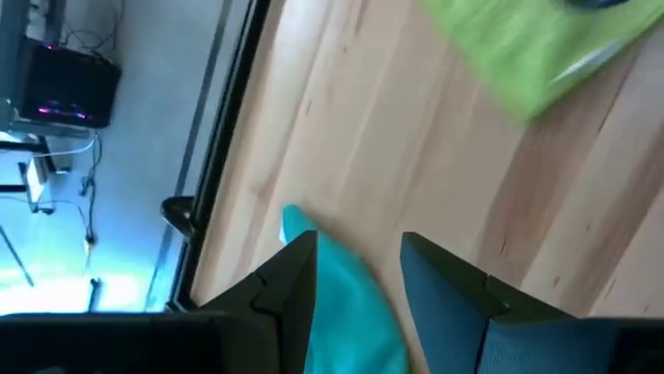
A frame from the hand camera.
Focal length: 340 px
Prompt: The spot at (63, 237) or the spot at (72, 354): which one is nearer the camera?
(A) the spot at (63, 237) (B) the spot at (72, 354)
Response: (B) the spot at (72, 354)

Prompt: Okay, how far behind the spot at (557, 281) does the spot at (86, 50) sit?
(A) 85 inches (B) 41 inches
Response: (A) 85 inches

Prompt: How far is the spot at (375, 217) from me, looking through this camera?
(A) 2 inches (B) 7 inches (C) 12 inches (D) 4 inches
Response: (C) 12 inches

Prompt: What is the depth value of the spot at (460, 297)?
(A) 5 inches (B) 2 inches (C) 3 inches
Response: (C) 3 inches

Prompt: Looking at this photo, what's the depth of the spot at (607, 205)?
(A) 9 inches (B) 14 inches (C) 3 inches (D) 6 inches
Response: (A) 9 inches

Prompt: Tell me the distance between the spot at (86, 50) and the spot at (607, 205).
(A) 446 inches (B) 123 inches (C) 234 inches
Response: (B) 123 inches

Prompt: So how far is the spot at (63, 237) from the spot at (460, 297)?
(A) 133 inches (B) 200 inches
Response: (A) 133 inches

